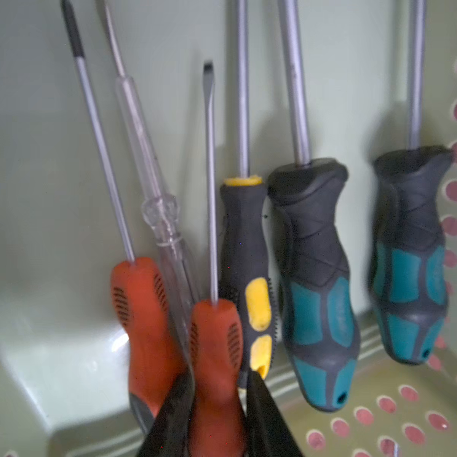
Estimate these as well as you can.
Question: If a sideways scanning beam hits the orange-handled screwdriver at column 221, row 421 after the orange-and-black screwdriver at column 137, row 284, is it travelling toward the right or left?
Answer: Right.

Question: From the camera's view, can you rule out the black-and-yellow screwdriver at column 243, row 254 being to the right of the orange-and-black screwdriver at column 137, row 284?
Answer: No.

